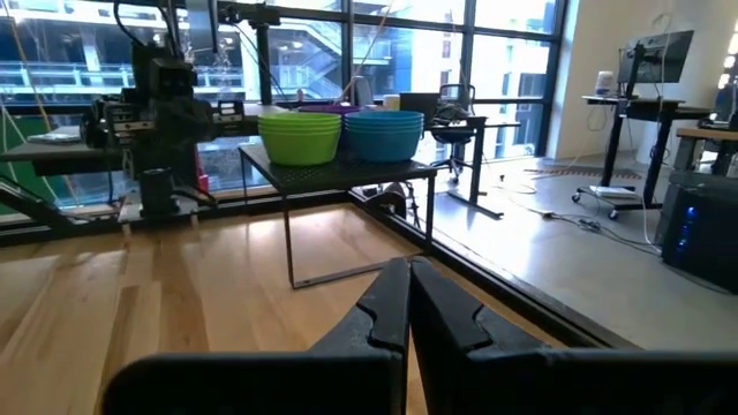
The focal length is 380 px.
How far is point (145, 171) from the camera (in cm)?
65.5
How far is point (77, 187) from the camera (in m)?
2.59
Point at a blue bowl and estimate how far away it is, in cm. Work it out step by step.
Pixel: (377, 148)
Opposite edges: (349, 147), (418, 144)
Apparent size = √((418 - 349)² + (147 - 144)²) = 69 px
True size ≈ 10.3 cm
Distance from the camera = focal length × true size / apparent size = 380 × 10.3 / 69 = 56.7 cm
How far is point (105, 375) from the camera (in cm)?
33.3
